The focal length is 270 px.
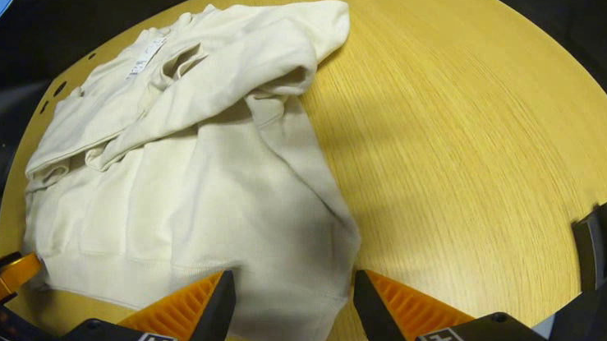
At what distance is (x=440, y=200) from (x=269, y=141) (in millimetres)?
129

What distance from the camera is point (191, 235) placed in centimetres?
16.4

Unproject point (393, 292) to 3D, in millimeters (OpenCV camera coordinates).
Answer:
(45, 68, 112)

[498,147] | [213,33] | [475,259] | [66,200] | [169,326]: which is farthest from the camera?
[213,33]

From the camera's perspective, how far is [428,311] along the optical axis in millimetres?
91

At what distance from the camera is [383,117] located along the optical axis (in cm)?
20.6

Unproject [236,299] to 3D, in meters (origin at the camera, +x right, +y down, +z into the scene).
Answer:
(-0.041, 0.093, 0.145)

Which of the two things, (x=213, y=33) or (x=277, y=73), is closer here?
(x=277, y=73)

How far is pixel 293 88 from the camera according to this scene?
172mm

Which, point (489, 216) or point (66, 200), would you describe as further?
point (66, 200)

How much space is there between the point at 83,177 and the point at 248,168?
236 mm

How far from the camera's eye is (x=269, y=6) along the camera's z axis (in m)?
0.329

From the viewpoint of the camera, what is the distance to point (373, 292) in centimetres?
11.8

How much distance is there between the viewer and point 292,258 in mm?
153

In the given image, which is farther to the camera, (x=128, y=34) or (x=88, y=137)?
(x=128, y=34)

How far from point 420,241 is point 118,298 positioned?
0.249 m

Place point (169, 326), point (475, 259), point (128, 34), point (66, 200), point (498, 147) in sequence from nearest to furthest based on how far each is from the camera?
point (169, 326), point (475, 259), point (498, 147), point (66, 200), point (128, 34)

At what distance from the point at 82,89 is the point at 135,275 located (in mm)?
450

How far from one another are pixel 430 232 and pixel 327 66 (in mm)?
196

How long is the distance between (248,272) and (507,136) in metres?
0.236

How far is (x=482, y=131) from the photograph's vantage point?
0.183m

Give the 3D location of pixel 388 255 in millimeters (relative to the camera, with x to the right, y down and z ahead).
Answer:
(56, 63, 157)

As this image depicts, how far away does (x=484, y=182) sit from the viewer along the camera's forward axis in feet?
0.542
